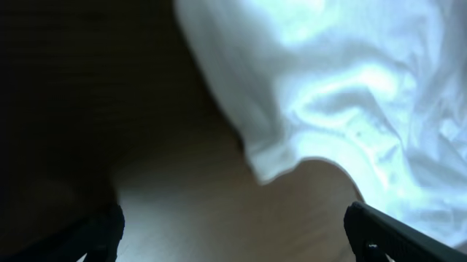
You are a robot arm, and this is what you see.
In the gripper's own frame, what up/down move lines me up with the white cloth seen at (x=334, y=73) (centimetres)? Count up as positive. 3.6
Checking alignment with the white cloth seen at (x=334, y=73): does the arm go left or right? right
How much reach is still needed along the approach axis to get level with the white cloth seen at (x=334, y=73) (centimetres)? 9.5
